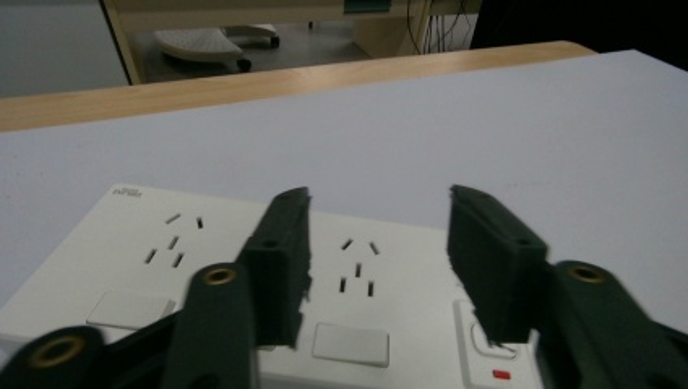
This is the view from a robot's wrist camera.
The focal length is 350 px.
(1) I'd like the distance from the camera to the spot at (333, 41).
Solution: Approximately 2.017 meters.
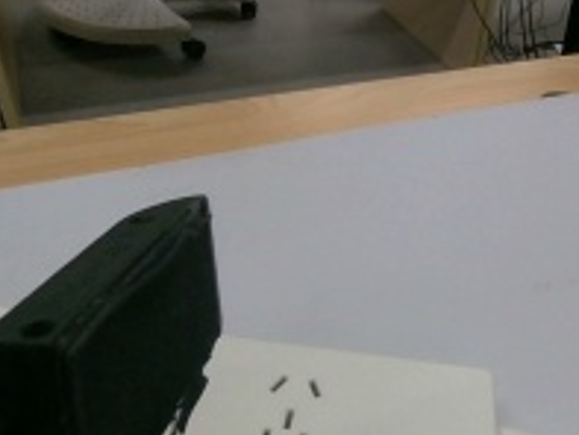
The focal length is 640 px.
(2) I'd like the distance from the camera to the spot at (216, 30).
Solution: Approximately 1.969 meters.
